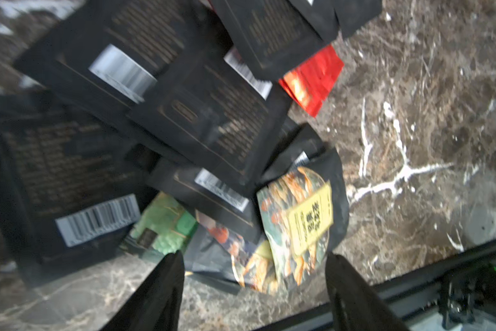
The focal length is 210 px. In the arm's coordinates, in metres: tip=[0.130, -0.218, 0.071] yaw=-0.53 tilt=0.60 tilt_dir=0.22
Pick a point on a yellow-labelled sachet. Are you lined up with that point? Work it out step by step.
Yellow-labelled sachet: at (309, 218)
Where the gripper would land, going straight down: (232, 228)
Error right in the image ≈ 0.060 m
Error up in the image ≈ -0.006 m, ignoring height (the point only appears above the landing spot because of the viewpoint)
Image right, in the arm's axes = (cos(yaw), sin(yaw)) = (cos(-0.53), sin(-0.53)) = (0.863, -0.506)
Image up, in the arm's axes = (-sin(yaw), cos(yaw)) = (0.506, 0.863)
Move = error right × image right + error up × image up = 0.060 × (0.863, -0.506) + (-0.006) × (0.506, 0.863) = (0.049, -0.036) m
Goal = tip + move = (0.130, -0.218) + (0.049, -0.036) = (0.179, -0.254) m
Length of the move = √(0.049² + (-0.036)²) = 0.061 m
Lined up (within 0.02 m)? 0.061 ≥ 0.02, so no
